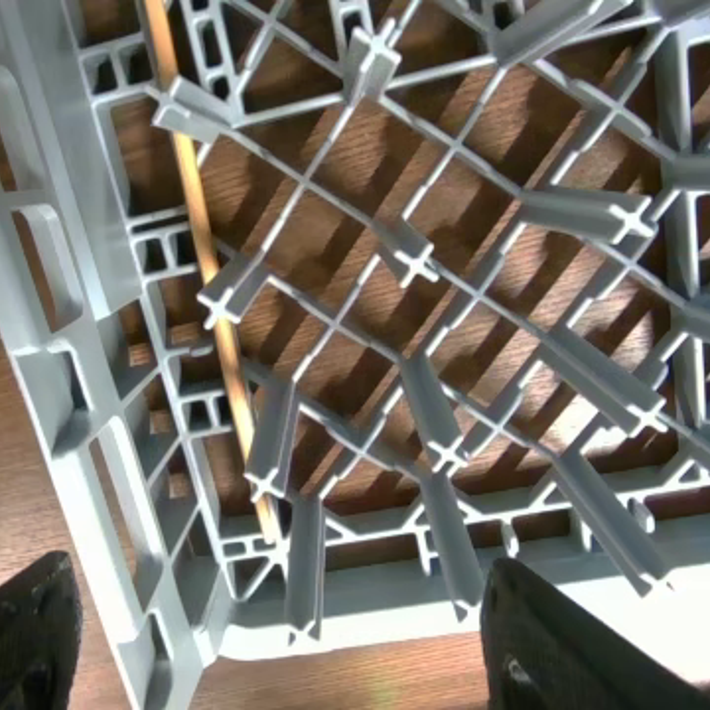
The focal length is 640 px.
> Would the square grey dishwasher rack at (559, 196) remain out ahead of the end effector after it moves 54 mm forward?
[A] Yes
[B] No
A
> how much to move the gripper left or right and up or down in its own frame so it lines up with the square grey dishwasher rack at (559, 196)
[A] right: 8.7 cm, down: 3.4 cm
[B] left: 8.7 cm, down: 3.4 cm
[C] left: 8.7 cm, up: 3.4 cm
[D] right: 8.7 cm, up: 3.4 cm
D
